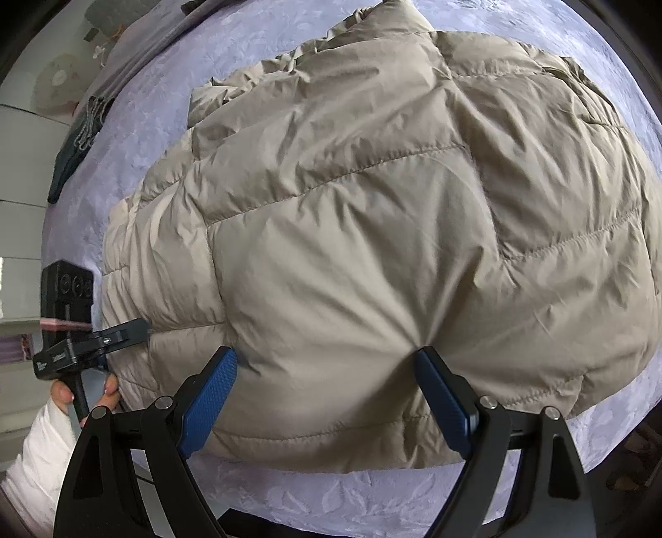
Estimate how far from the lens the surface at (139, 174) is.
278 mm.

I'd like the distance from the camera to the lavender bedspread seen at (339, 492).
130 mm.

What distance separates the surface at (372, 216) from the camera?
100 mm.

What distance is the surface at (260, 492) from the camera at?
150 mm.

